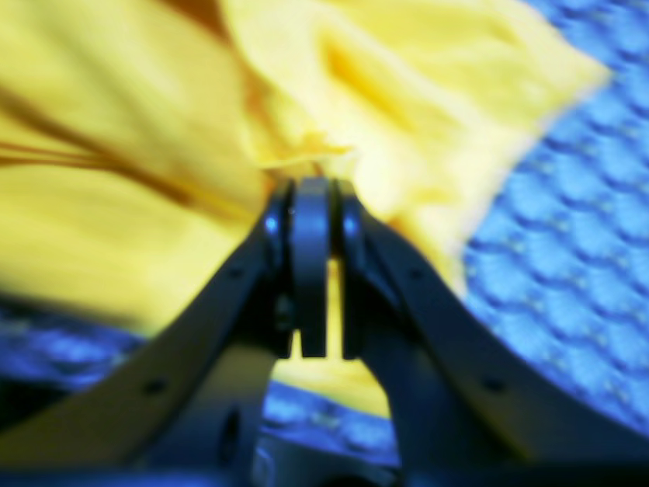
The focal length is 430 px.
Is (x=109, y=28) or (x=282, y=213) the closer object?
(x=282, y=213)

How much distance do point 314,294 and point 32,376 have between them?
11.2 cm

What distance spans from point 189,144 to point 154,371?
0.299ft

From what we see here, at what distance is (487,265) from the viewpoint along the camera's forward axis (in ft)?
0.621

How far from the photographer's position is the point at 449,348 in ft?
0.212

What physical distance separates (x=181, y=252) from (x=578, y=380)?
0.190 m

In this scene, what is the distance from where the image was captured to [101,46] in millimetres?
132

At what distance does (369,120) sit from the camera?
0.533 ft

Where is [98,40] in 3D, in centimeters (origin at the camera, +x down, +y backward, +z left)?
(-6.3, -13.2, 7.0)

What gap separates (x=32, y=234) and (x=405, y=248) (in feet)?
0.403

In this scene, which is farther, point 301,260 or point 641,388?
point 641,388

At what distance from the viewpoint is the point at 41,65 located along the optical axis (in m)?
0.130

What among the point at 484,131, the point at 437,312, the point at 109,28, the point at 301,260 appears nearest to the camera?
the point at 437,312

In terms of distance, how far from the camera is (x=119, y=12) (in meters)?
0.135

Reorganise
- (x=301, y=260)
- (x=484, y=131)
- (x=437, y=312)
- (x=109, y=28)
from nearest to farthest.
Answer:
(x=437, y=312) < (x=301, y=260) < (x=109, y=28) < (x=484, y=131)

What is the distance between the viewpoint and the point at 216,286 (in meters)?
0.081

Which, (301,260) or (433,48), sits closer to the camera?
(301,260)

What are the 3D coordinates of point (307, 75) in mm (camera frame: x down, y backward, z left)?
(-58, -148, 6)

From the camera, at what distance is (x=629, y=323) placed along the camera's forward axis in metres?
0.207

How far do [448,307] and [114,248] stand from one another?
11.3 cm

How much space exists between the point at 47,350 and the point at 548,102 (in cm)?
21.4

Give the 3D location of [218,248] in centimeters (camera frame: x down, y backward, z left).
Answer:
(0.2, -14.3, 3.5)

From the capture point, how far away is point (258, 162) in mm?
141
